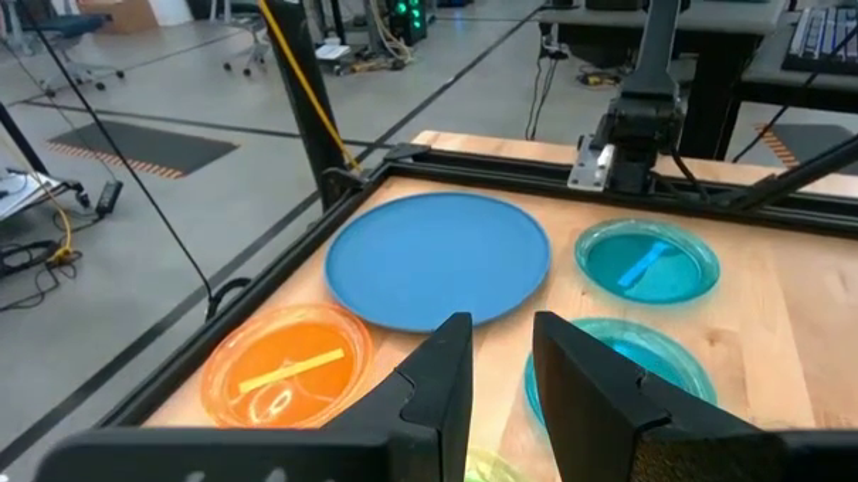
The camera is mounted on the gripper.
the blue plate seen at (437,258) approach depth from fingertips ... 42.1 cm
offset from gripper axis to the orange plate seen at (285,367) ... left: 17.7 cm and down: 19.3 cm
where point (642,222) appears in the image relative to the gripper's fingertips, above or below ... above
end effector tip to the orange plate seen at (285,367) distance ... 38.4 cm
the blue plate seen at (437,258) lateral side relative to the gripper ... left
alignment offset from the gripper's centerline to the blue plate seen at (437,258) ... left: 3.6 cm and down: 13.1 cm
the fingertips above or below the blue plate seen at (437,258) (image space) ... below
